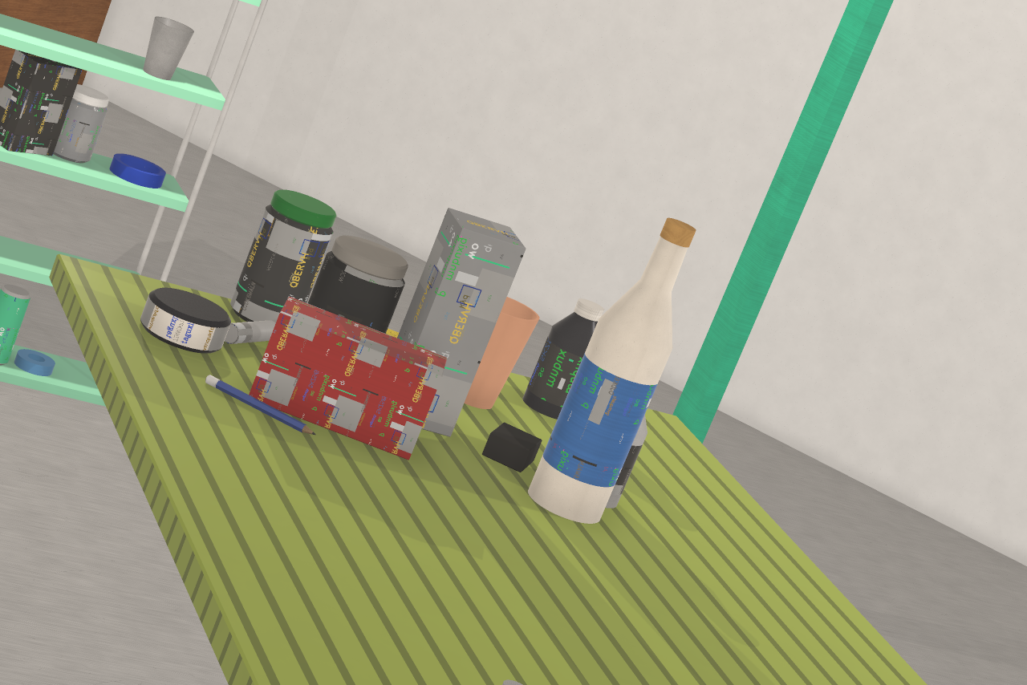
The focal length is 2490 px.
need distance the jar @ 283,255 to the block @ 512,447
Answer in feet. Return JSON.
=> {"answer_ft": 1.1}
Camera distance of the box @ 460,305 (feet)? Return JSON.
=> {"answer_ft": 8.0}
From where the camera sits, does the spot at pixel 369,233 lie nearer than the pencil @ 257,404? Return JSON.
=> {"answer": false}
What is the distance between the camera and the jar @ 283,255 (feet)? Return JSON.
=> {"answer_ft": 8.4}
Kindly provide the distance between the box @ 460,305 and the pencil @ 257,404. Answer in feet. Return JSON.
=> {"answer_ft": 0.8}
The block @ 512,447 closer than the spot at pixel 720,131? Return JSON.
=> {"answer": true}
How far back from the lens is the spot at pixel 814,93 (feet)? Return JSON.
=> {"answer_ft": 14.4}
